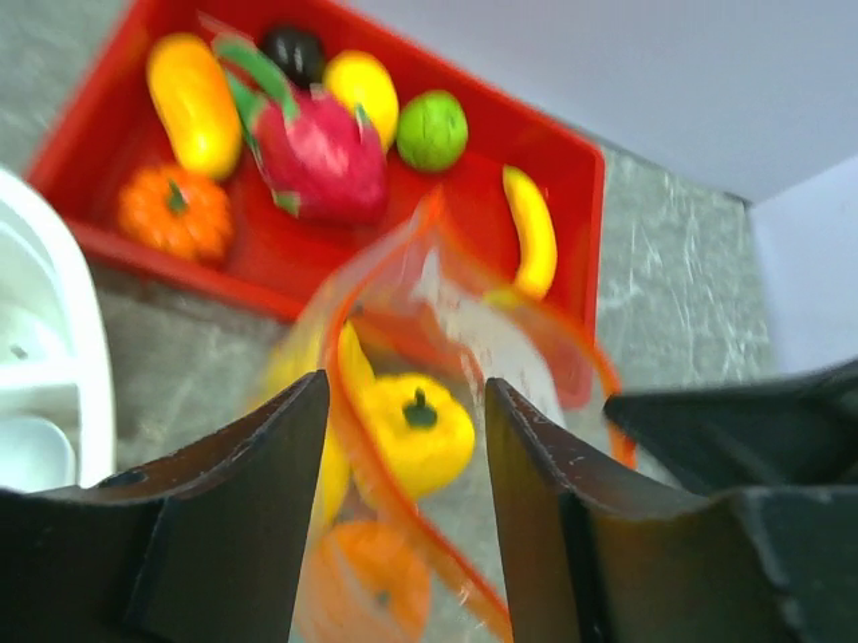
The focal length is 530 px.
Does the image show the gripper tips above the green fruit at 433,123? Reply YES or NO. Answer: NO
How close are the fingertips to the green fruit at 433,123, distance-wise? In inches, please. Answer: approximately 15.4in
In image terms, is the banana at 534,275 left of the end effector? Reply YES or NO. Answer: NO
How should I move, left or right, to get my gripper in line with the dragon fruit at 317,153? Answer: left
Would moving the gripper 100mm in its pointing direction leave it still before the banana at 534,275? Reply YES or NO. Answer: YES
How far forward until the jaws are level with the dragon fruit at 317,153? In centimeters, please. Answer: approximately 26.9cm
